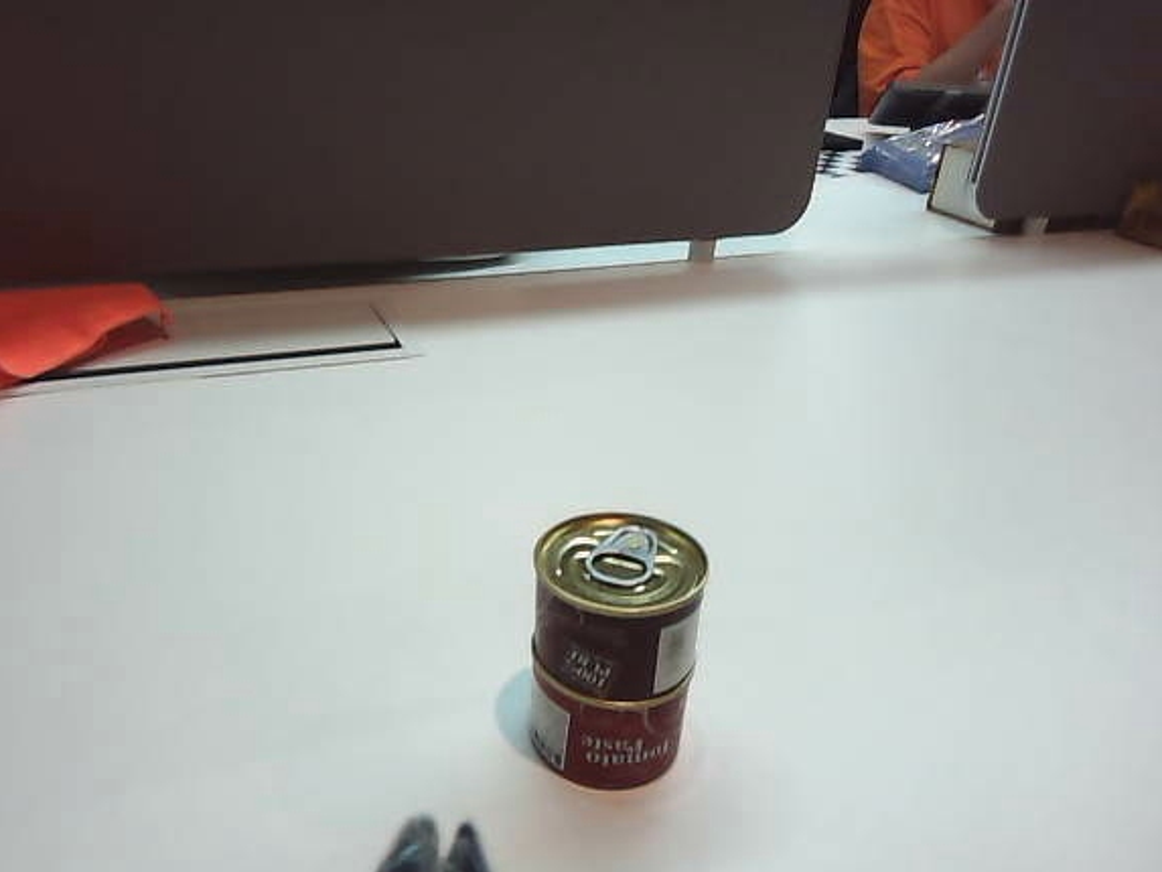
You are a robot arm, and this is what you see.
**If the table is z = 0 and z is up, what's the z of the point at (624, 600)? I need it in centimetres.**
7.0 cm.

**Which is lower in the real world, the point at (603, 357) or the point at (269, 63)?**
The point at (603, 357).

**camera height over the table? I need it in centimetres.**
23.2 cm.

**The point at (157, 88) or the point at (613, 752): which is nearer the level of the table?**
The point at (613, 752).

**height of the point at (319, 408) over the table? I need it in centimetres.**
0.0 cm.

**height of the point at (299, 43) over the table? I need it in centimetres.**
17.4 cm.

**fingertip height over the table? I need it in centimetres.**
15.1 cm.

